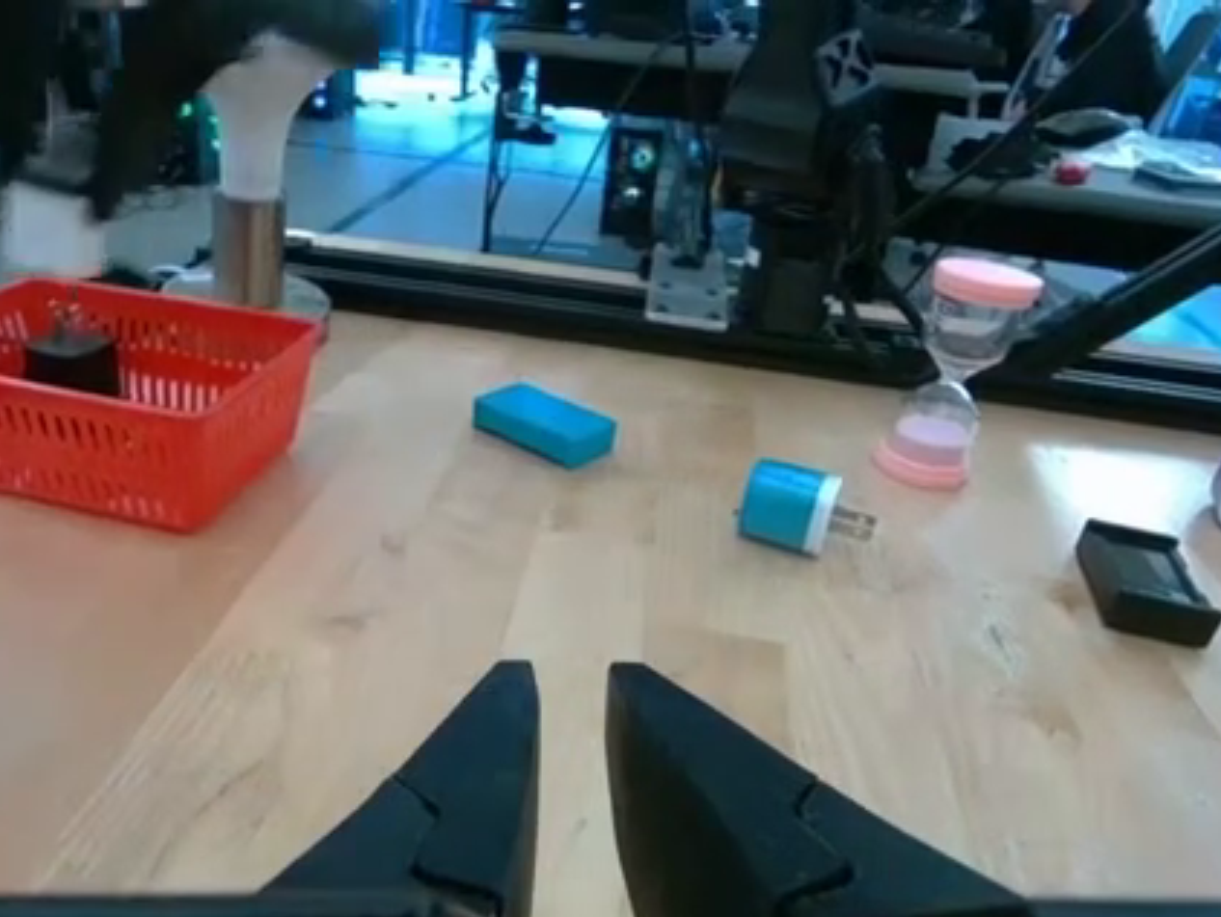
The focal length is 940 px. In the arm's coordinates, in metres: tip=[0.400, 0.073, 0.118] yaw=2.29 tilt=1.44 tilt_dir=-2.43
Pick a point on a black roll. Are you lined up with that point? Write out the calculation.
Black roll: pixel (70, 357)
Where the gripper would land if lowered vertically: below the picture
Gap right in the picture ≈ -0.179 m
Gap up in the picture ≈ 0.296 m
Picture right, in the arm's axes = (cos(yaw), sin(yaw)) = (cos(2.29), sin(2.29)) = (-0.659, 0.752)
Picture up, in the arm's axes = (-sin(yaw), cos(yaw)) = (-0.752, -0.659)
Move = gap right × picture right + gap up × picture up = -0.179 × (-0.659, 0.752) + 0.296 × (-0.752, -0.659) = (-0.105, -0.330) m
Goal = tip + move = (0.400, 0.073) + (-0.105, -0.330) = (0.295, -0.257) m
Distance to move = √((-0.105)² + (-0.330)²) = 0.346 m
Lined up (within 0.02 m)? 0.346 ≥ 0.02, so no
